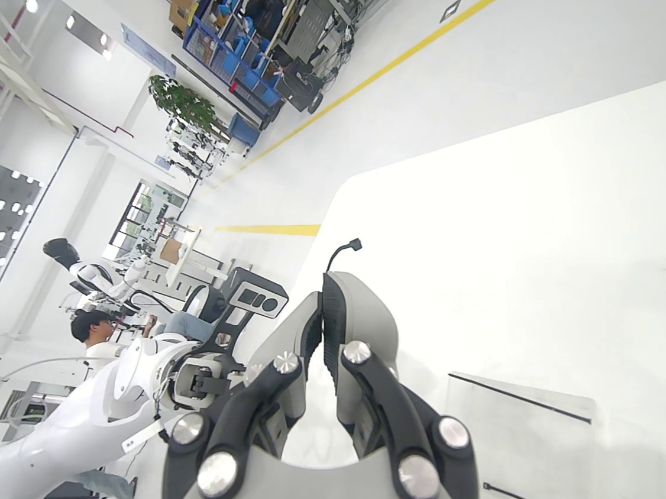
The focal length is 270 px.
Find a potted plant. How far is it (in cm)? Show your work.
Position in the image: (181, 101)
Opposite edges: (174, 117), (189, 88)
Size in pixels = √((189 - 174)² + (117 - 88)²) = 33 px
True size ≈ 56.4 cm
Depth = focal length × true size / size in pixels = 270 × 56.4 / 33 = 461.5 cm
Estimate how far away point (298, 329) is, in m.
0.107
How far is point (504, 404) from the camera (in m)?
0.229
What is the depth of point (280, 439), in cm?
8.4
